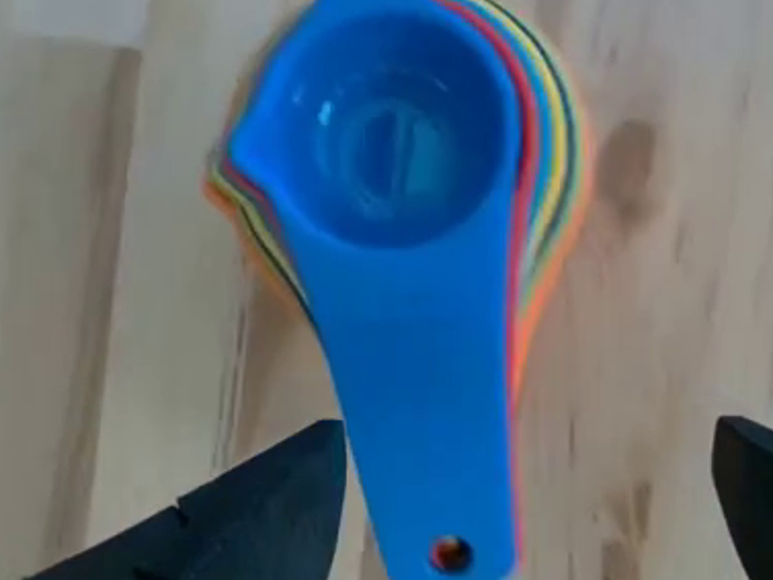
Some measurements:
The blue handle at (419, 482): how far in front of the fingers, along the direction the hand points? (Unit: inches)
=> Approximately 1.1 in
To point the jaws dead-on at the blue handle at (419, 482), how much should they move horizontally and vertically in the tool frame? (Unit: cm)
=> Left: 2.3 cm, then down: 2.6 cm
